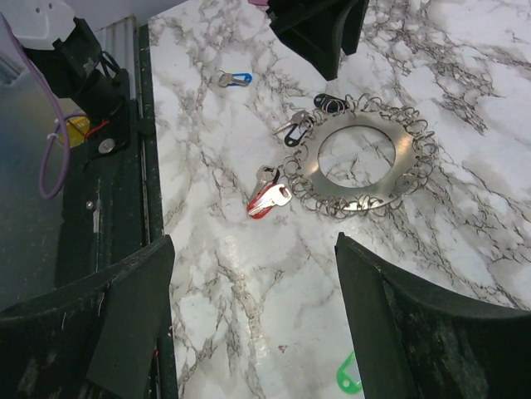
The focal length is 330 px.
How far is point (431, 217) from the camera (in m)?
0.317
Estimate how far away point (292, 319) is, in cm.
30.7
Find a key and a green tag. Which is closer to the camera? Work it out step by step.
Key: at (277, 194), depth ≈ 37.7 cm
Green tag: at (349, 380), depth ≈ 27.0 cm
Comparison: 27.0 < 37.7
Closer: green tag
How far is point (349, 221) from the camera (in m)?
0.339
